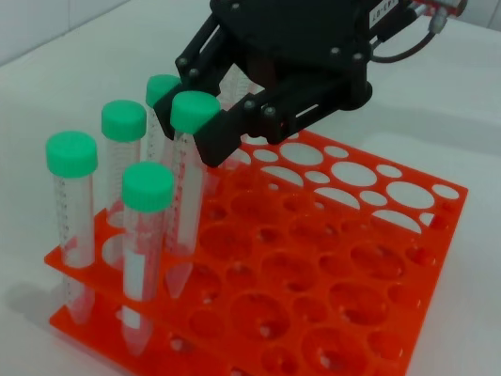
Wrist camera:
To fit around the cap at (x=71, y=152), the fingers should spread 2.0cm.
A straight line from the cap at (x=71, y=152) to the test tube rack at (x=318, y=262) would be 13.4cm long.
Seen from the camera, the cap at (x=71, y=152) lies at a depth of 22.8cm.
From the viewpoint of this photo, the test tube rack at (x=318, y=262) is 28.7cm away.
